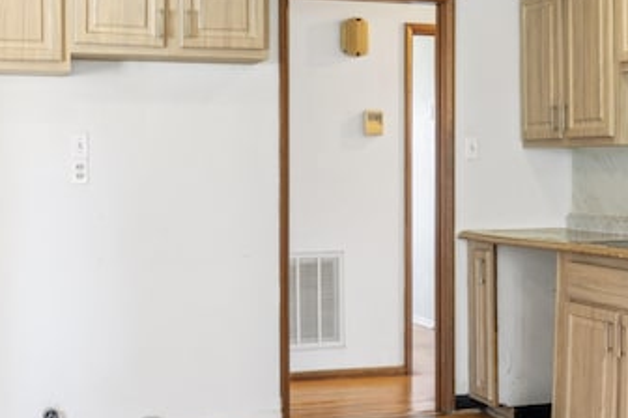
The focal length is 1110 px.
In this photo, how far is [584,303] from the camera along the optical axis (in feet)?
14.5

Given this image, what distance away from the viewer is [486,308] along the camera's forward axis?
17.5 ft

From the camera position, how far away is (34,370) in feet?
15.9

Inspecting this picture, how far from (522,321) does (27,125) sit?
2.48 metres

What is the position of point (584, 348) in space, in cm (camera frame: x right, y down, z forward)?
(109, 56, 442)

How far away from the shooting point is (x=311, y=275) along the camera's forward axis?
21.1ft

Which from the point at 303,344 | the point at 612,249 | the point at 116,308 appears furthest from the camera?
the point at 303,344

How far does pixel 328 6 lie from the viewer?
6351 mm

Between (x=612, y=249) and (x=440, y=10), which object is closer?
(x=612, y=249)

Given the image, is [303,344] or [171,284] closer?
[171,284]

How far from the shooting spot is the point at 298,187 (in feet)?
20.9

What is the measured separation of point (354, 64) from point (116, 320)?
2.28m

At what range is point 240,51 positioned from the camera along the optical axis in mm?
4795

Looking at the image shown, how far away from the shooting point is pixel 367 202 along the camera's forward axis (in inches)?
255

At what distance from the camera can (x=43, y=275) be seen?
4.87 meters

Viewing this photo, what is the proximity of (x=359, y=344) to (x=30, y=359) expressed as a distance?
2.22m

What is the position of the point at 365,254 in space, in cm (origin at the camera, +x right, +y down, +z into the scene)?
(30, 27, 649)

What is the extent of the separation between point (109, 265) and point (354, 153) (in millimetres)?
1980

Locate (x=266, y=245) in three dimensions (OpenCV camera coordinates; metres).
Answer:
(-0.22, 0.17, 5.11)

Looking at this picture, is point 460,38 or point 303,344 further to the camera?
point 303,344

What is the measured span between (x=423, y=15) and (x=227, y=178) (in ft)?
7.00

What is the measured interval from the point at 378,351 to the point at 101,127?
7.86 ft

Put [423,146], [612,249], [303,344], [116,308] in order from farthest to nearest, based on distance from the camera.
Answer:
[423,146] → [303,344] → [116,308] → [612,249]
